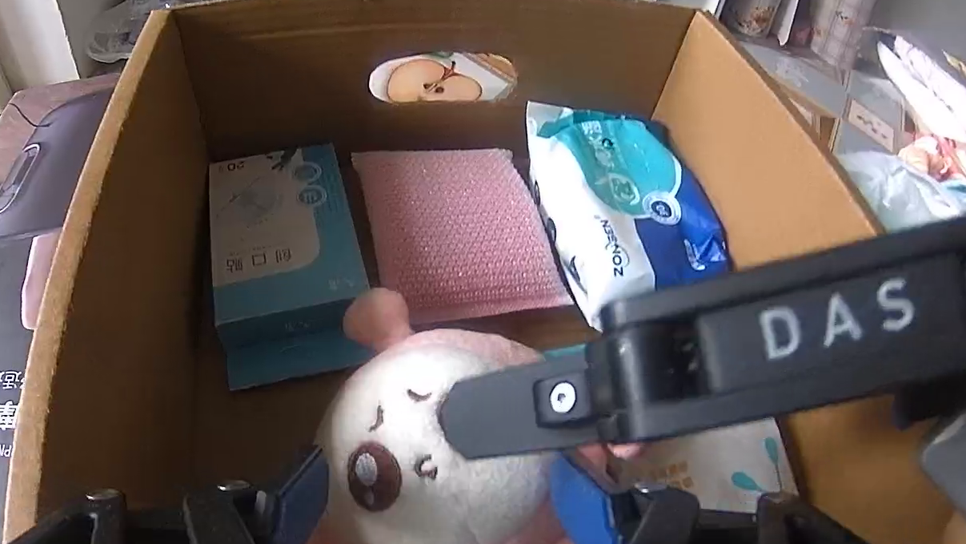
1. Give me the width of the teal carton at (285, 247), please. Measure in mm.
Roughly 68 mm.
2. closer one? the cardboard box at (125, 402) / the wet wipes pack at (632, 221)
The cardboard box.
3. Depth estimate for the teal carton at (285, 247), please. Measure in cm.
Roughly 26.8 cm.
